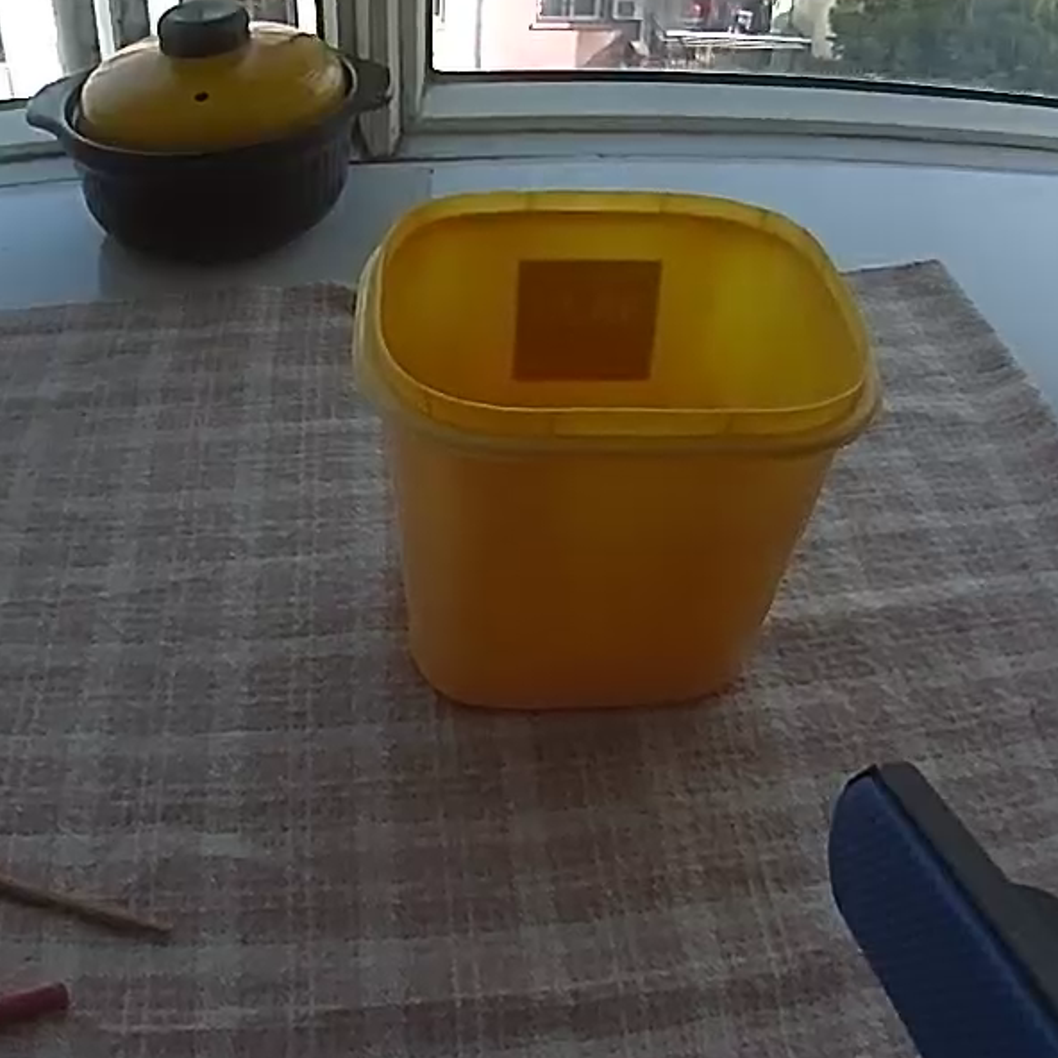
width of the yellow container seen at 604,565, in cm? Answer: 12.1
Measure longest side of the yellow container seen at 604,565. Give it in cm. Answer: 17.0
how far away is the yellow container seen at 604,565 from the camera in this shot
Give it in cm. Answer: 30.8
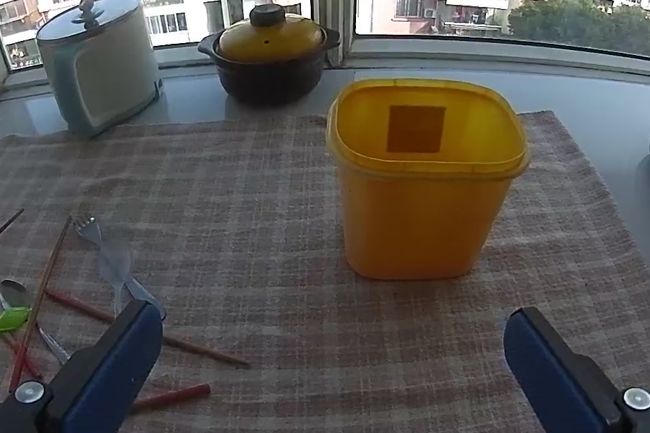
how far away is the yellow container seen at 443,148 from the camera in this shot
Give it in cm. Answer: 38.6
